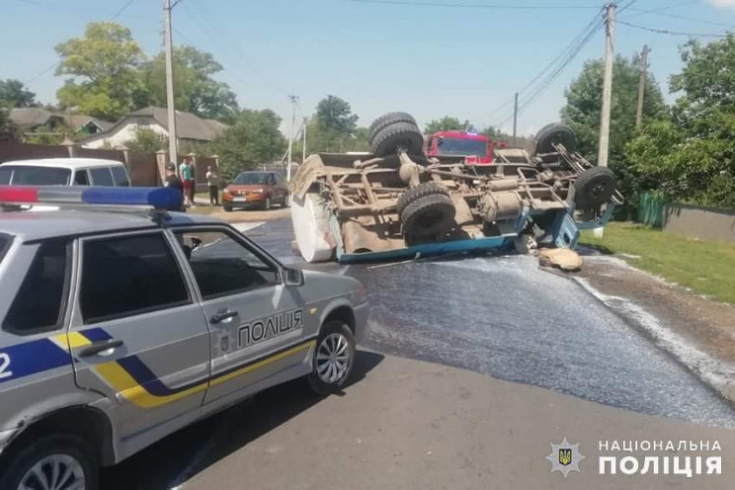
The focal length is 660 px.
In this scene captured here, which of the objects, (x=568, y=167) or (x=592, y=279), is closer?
(x=592, y=279)

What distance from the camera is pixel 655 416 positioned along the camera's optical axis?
4.98 meters

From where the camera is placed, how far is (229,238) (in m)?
4.69

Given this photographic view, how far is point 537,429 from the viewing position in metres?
4.71

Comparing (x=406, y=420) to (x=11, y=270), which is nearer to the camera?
(x=11, y=270)

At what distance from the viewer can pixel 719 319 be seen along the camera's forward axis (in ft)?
27.4

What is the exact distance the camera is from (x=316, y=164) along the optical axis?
1230 cm

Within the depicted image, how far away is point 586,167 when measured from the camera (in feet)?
45.1

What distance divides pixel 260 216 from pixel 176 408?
18887mm

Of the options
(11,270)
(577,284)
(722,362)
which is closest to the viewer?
(11,270)

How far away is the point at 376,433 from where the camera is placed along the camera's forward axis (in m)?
4.62

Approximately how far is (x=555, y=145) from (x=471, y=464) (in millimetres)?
11174

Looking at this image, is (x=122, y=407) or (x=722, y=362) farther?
(x=722, y=362)

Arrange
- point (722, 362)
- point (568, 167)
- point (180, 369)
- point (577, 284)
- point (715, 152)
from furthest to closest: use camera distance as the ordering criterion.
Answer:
point (715, 152), point (568, 167), point (577, 284), point (722, 362), point (180, 369)

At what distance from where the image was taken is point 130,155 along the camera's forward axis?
2934cm

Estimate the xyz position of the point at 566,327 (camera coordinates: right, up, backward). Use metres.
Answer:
(2.30, -0.95, -7.64)

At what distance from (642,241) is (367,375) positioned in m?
14.1

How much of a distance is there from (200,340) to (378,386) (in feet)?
6.81

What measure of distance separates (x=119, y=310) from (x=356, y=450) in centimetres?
179

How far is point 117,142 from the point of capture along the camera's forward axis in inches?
2477

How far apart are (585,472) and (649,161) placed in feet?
64.5

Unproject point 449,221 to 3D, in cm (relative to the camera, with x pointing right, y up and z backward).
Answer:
(141, 40, -1132)

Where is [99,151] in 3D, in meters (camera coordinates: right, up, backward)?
(-10.74, 3.74, -26.52)
